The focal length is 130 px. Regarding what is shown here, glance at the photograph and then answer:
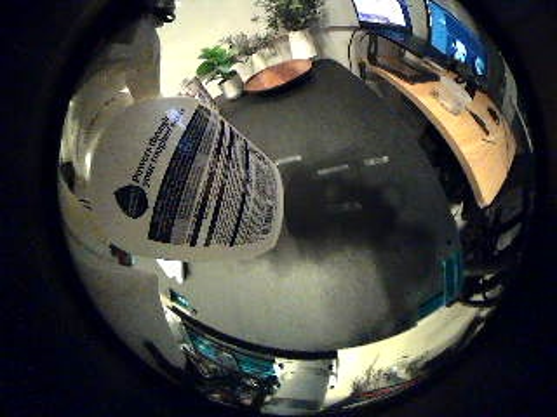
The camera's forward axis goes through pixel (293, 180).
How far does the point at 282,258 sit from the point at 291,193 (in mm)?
96

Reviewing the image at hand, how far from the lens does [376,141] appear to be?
207 millimetres

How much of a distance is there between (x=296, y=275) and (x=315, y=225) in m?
0.073

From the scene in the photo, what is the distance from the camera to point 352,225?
0.159 meters

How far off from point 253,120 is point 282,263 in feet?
1.111

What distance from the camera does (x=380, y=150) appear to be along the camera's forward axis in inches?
7.76

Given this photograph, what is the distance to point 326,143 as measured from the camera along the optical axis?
23.3 cm

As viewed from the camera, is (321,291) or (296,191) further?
(296,191)

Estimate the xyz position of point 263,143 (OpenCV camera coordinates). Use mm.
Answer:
(-71, -71, 276)

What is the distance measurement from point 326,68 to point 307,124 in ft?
1.133

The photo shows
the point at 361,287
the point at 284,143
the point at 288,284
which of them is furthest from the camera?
the point at 284,143

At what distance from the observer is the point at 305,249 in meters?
0.160

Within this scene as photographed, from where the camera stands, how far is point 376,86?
587mm

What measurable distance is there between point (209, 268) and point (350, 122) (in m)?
0.386

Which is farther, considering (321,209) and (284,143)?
(284,143)

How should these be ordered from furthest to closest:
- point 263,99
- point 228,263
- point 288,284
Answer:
point 263,99, point 228,263, point 288,284

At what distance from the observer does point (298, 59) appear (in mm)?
415

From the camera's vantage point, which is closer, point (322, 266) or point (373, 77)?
point (322, 266)

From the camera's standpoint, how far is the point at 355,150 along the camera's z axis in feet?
0.688

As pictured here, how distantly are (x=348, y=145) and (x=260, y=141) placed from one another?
18.6cm

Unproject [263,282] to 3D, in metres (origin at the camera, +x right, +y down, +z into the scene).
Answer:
(-0.046, 0.150, 0.148)

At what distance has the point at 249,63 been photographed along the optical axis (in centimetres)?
43.1

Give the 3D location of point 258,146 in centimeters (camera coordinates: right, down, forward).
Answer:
(-8.2, -6.3, 27.5)
